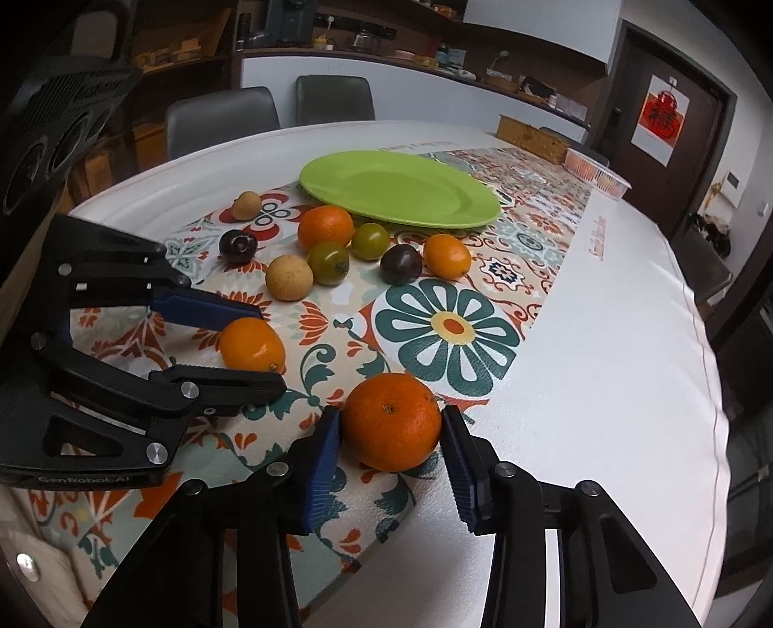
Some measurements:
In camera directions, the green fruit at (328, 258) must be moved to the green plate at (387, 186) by 3 centimetres to the right, 12 centimetres up and 13 centimetres forward.
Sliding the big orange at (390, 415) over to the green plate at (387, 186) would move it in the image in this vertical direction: up.
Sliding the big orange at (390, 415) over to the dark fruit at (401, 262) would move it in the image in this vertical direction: up.
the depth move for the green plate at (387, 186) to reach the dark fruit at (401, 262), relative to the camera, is closer
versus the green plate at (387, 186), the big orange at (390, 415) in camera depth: closer
